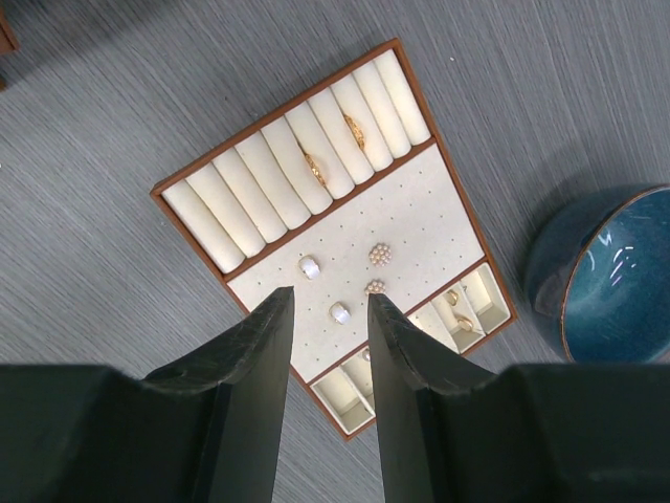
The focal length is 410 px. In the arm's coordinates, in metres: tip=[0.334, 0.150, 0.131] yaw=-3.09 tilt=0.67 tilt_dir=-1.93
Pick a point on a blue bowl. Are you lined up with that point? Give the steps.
Blue bowl: pixel (599, 264)
Where the gripper would land if lowered straight down: (282, 242)
Offset right in the picture ≈ 0.253 m
Offset up in the picture ≈ -0.036 m
Picture right, in the arm's axes = (cos(yaw), sin(yaw)) = (cos(-3.09), sin(-3.09)) = (-0.999, -0.052)
Picture up, in the arm's axes = (-sin(yaw), cos(yaw)) = (0.052, -0.999)
Move = offset right * picture right + offset up * picture up = 0.253 * (-0.999, -0.052) + (-0.036) * (0.052, -0.999) = (-0.255, 0.023) m
New position = tip + move = (0.334, 0.150) + (-0.255, 0.023) = (0.079, 0.173) m
Length of the move = sqrt((-0.255)^2 + 0.023^2) = 0.256 m
Lined up (within 0.02 m)? 0.256 >= 0.02, so no
